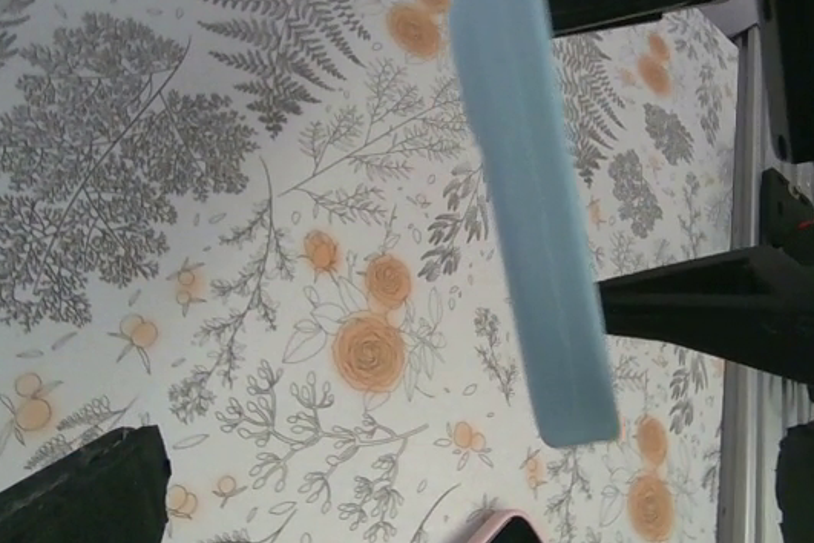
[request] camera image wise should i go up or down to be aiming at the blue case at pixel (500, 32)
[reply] Shift up.
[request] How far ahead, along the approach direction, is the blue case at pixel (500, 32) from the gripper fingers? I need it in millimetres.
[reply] Something like 22 mm.
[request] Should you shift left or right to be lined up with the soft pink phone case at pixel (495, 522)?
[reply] From what I can see, right.
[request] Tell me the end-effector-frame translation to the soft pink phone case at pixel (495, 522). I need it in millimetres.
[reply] Shift 15 mm to the right, 197 mm down and 159 mm forward.
